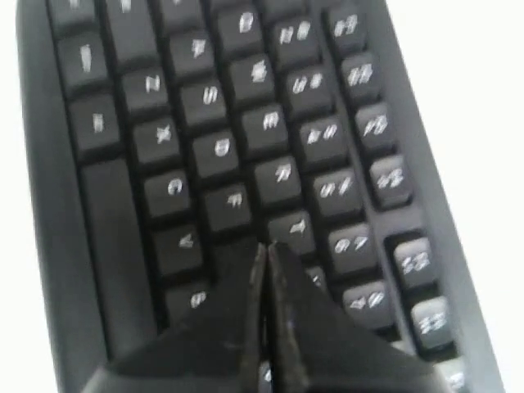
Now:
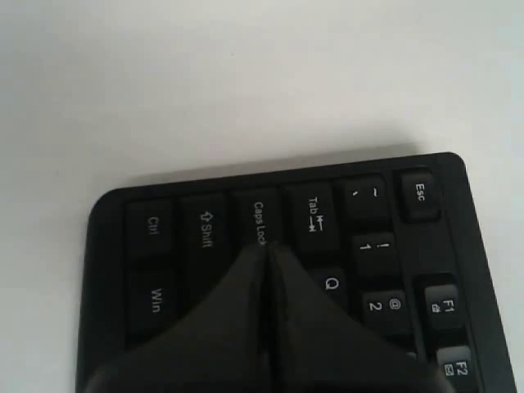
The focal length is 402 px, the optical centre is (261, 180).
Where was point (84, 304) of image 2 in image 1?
[22, 83]
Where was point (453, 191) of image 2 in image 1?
out of view
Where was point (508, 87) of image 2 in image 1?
out of view
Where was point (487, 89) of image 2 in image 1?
out of view
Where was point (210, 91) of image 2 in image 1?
out of view
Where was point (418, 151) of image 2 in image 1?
out of view
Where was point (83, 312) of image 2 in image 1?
[23, 90]
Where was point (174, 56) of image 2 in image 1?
out of view
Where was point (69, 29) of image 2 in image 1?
out of view
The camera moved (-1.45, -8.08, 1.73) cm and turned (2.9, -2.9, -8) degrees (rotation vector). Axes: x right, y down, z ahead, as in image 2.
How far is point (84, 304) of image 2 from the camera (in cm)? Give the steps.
Match in image 1: (22, 83)
Lens distortion: small
Without the rotation = (22, 83) rotated by (-2.9, 2.9, 8) degrees = (65, 77)
Disparity in y = 77 - 304 = -227 px
Pixels from centre = 77 - 180 = -103 px
Depth = (focal length * move down - pixels from centre * move ahead) / disparity = (402 * (-8.08) - (-103) * 1.73) / (-227) = (-3248.16 - (-178.19)) / (-227) = -3069.97 / (-227) = 13.5 cm
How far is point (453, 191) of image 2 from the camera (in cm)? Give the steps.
Match in image 1: out of view, so can't triangulate
Depth by eye ≈ 14.1 cm
